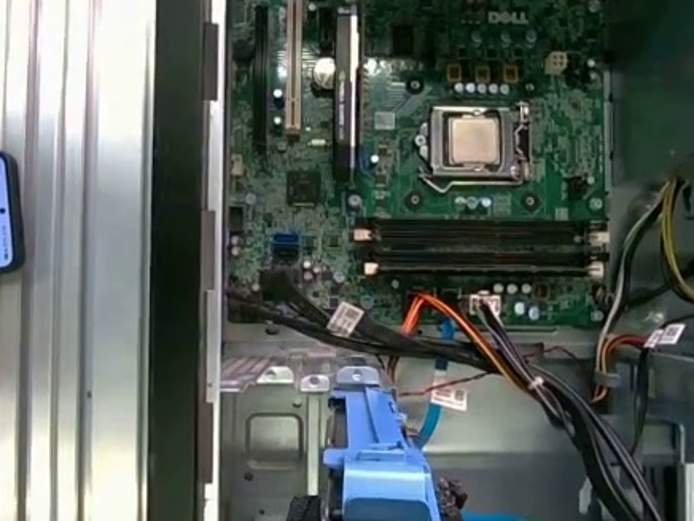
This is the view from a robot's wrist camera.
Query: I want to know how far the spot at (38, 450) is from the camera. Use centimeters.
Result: around 40.6 cm
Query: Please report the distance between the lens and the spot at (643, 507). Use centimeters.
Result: around 30.5 cm
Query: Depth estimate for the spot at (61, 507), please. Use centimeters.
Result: around 40.4 cm
